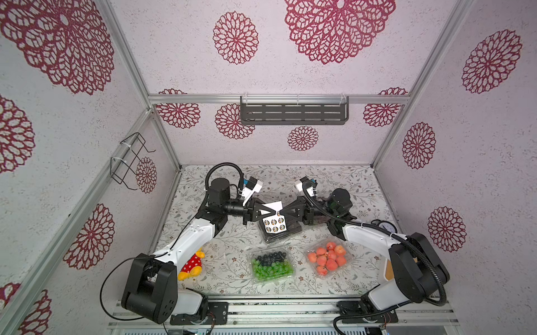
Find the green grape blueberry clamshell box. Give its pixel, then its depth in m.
(266, 265), 0.830 m
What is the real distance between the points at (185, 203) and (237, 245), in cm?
37.2
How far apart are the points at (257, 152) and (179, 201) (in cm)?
50.3
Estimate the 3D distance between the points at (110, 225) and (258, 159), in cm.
77.9
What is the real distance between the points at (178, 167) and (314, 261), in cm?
93.3
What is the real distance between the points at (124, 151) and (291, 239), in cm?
75.7
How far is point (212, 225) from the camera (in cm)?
59.1
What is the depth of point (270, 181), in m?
1.164
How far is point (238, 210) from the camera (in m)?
0.674
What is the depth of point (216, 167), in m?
0.586
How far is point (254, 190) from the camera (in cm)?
64.6
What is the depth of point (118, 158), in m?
0.745
